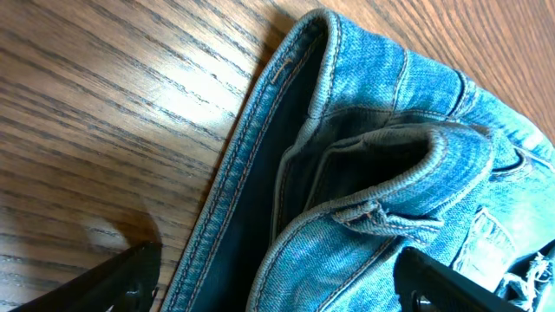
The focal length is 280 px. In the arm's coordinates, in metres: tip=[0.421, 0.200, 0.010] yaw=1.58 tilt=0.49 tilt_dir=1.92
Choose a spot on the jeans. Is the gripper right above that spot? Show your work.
Jeans: at (351, 115)
Going straight down, the gripper lands at: (275, 256)
Gap right in the picture ≈ 0.028 m
Gap up in the picture ≈ 0.047 m
Picture right, in the arm's axes = (cos(yaw), sin(yaw)) = (cos(1.58), sin(1.58)) = (-0.009, 1.000)
Picture up, in the arm's axes = (-sin(yaw), cos(yaw)) = (-1.000, -0.009)
Move = gap right · picture right + gap up · picture up = 0.028 · (-0.009, 1.000) + 0.047 · (-1.000, -0.009) = (-0.047, 0.028) m
Goal = tip + move = (0.421, 0.200) + (-0.047, 0.028) = (0.374, 0.228) m
Distance to move = √((-0.047)² + 0.028²) = 0.055 m
Lined up (within 0.02 m)? 0.055 ≥ 0.02, so no
